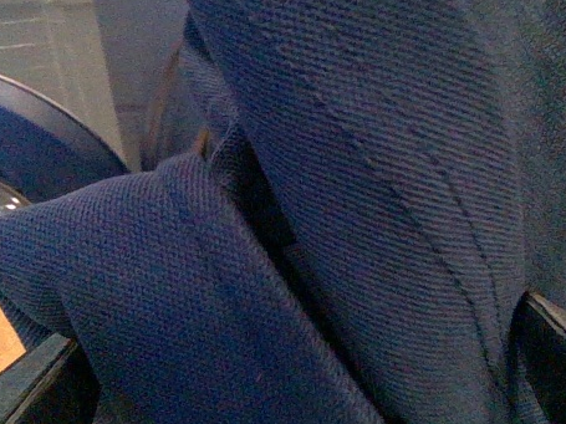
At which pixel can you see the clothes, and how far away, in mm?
(358, 179), 68 mm

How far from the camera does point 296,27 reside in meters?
0.06

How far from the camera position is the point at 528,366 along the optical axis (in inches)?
3.73

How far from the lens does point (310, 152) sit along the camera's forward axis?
0.07 metres

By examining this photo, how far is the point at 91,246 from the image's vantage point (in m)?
0.08

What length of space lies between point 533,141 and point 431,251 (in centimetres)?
3.8

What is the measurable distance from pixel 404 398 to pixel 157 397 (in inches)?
1.63

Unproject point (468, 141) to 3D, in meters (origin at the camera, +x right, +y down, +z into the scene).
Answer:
(0.026, -0.010, 0.071)

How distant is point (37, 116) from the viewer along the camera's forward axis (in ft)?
1.52

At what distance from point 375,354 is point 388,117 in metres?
0.04

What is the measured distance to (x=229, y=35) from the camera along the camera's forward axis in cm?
6.6

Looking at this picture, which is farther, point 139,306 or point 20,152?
point 20,152

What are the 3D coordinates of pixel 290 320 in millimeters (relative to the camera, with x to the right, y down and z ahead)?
(1, 17, 78)

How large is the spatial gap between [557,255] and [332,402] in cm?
6.1

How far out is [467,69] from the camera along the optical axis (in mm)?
69

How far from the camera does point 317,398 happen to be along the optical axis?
3.16 inches

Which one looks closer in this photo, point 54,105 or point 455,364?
point 455,364

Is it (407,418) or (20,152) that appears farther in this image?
(20,152)
